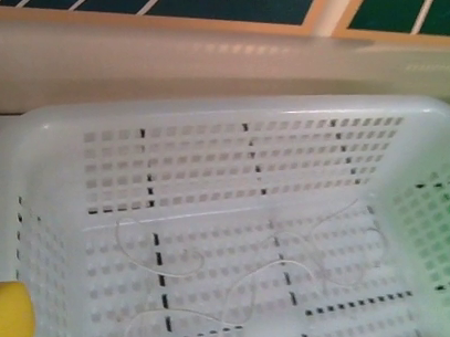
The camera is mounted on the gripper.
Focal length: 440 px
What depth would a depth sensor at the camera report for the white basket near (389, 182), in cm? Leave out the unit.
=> 39.5
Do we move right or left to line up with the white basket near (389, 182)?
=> right
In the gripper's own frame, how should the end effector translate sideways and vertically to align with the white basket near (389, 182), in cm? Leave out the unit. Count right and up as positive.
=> 13.1, -13.3
